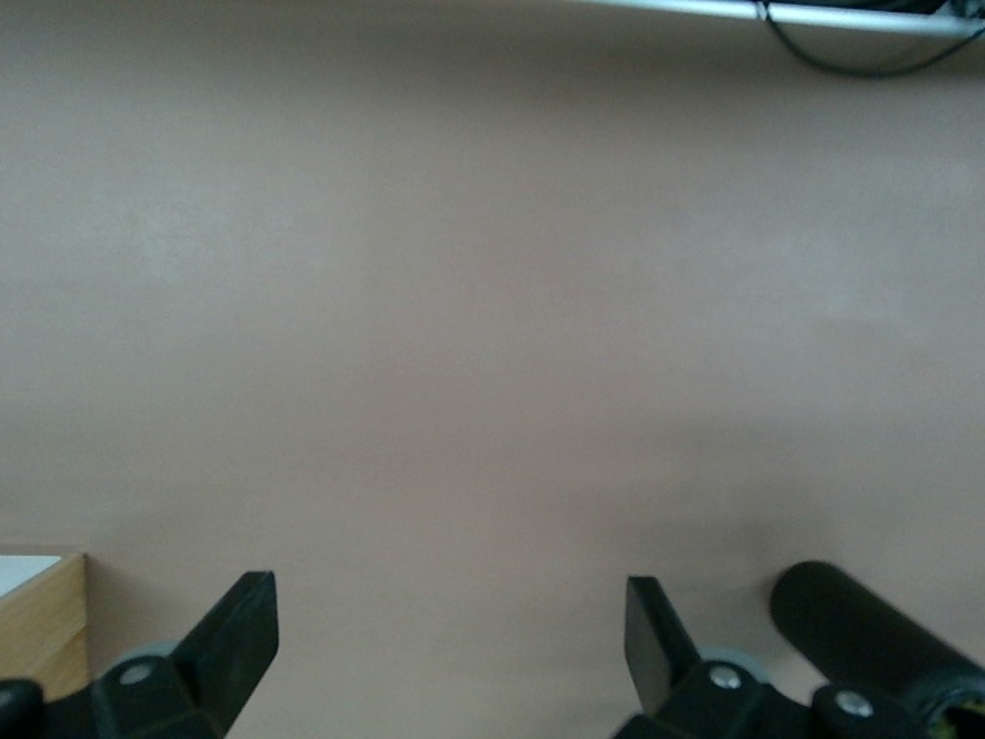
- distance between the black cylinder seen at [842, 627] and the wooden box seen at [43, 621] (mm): 707
